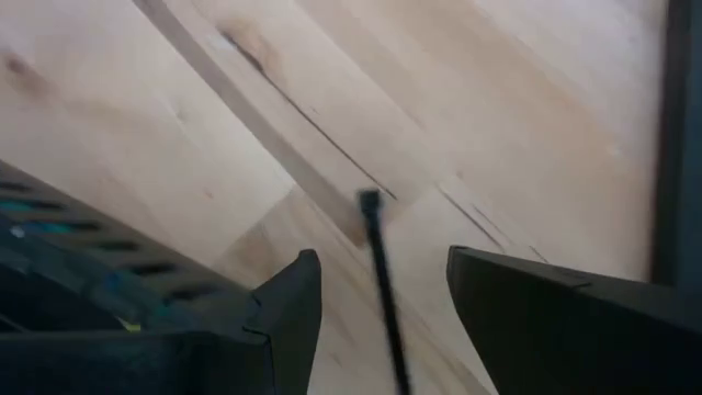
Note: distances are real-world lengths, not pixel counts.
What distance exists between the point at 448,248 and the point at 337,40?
0.274 feet

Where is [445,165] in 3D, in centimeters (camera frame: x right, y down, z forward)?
(3.1, -1.2, 12.1)

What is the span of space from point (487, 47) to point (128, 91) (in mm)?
133

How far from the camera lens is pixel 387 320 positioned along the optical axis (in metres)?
0.117

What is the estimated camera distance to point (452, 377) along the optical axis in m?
0.114

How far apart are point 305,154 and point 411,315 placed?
65mm

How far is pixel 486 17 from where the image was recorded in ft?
0.410

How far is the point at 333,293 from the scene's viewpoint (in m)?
0.119

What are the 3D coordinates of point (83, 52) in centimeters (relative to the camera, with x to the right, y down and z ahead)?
(-10.4, -5.7, 13.6)

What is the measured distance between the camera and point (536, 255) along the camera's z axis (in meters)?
0.115

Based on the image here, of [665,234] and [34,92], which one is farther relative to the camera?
[34,92]

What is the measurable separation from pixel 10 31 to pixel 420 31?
0.524 ft

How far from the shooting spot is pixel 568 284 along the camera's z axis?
62mm

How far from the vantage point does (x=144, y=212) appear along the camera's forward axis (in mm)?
127

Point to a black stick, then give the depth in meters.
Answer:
[381, 274], 0.118 meters

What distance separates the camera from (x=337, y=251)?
12.0cm
